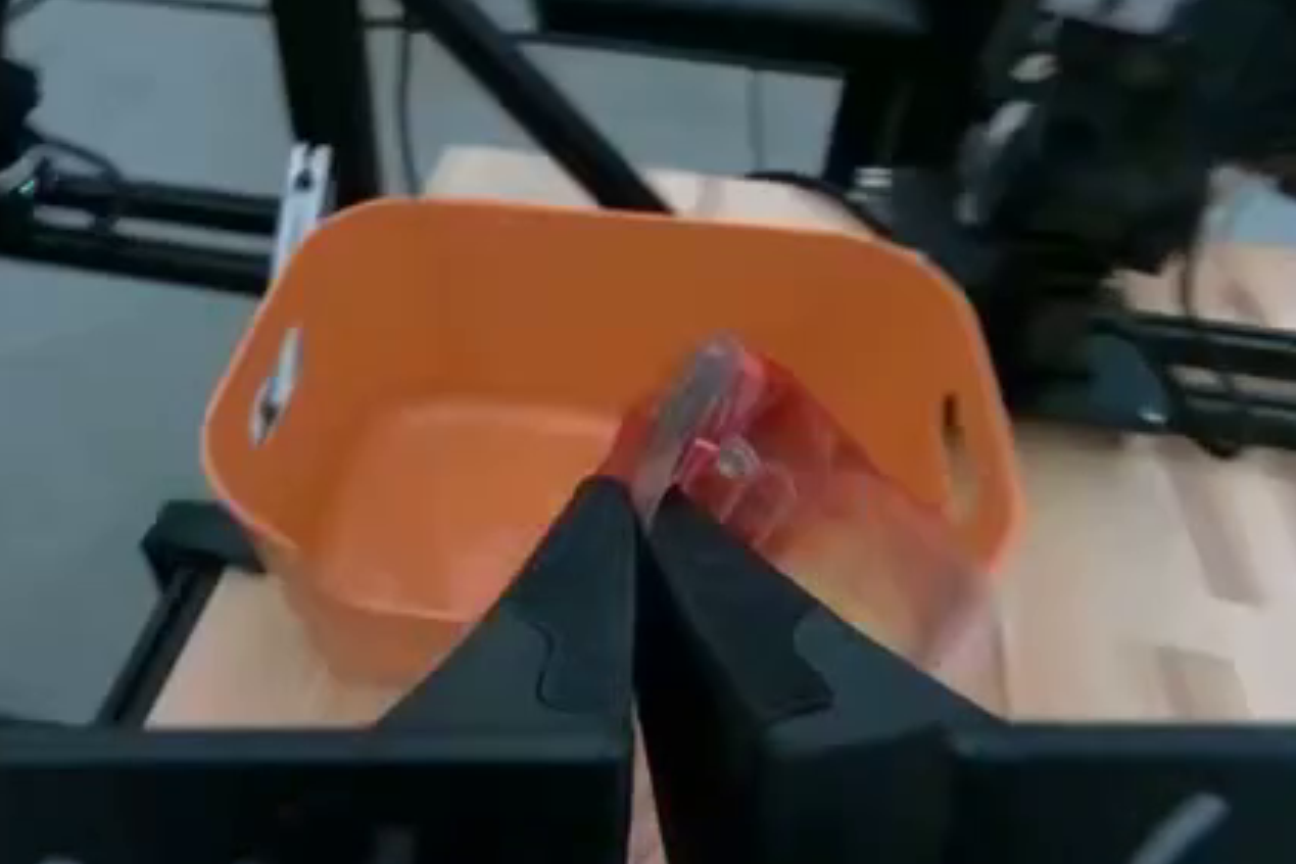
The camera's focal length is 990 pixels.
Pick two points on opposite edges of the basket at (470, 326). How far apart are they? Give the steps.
Real size ≈ 28.7 cm
Opposite edges: (208, 476), (975, 326)
Size in pixels = √((975 - 208)² + (476 - 326)²) = 782 px
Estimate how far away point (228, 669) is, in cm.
40.0
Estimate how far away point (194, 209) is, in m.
0.599
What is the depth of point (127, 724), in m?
0.385
